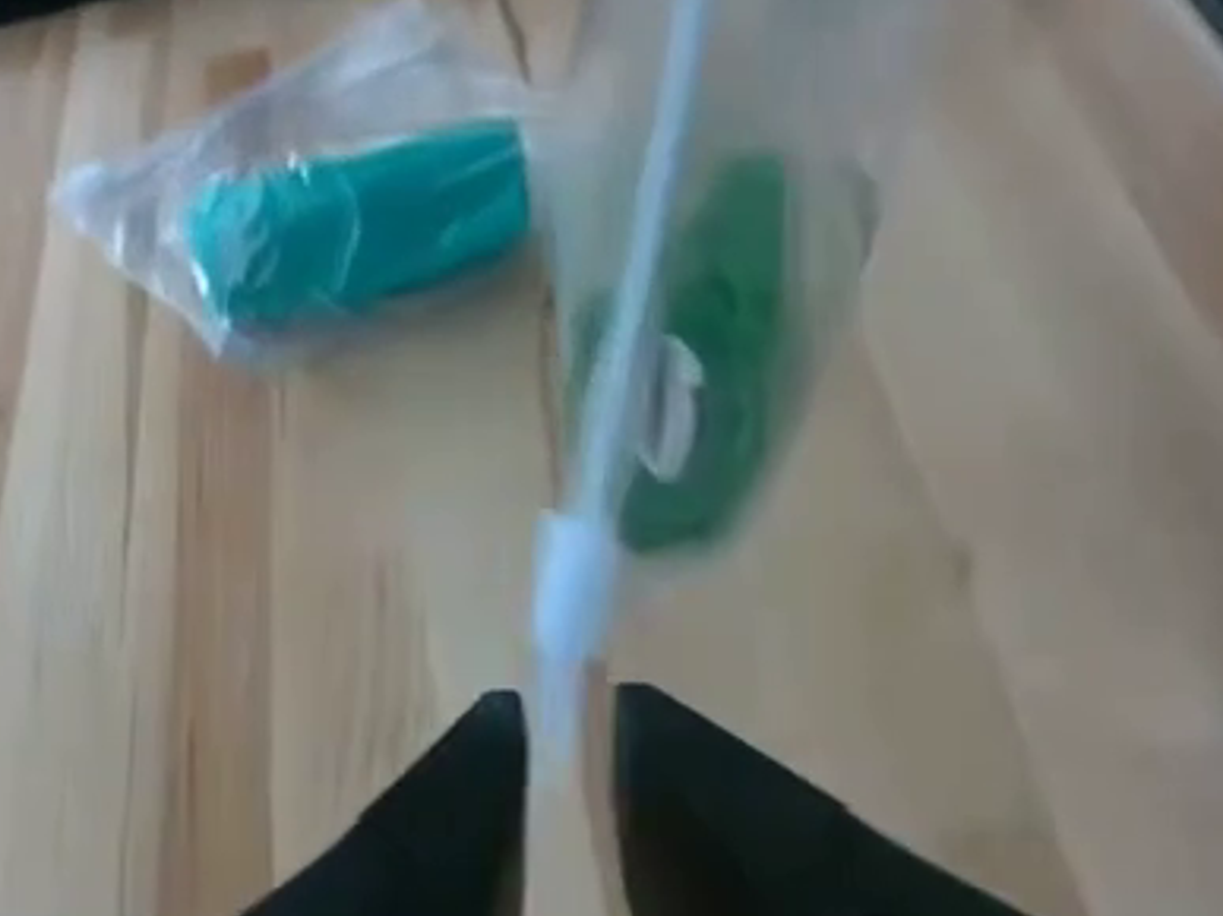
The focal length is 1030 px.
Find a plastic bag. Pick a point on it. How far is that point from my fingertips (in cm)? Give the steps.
Where the fingertips would meet: pixel (557, 734), depth ≈ 11.0 cm
Plastic bag: pixel (323, 200), depth ≈ 29.7 cm
Ahead = object depth - fingertip depth = 29.7 - 11.0 = 18.7 cm
Right of the fingertips ≈ -5.0 cm
Down from the fingertips ≈ -12.2 cm
Total distance = √(ahead² + right² + down²) = √(18.7² + (-5.0)² + (-12.2)²) = 22.9 cm
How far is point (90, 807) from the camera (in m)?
0.264
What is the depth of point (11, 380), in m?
0.346
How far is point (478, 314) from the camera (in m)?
0.325
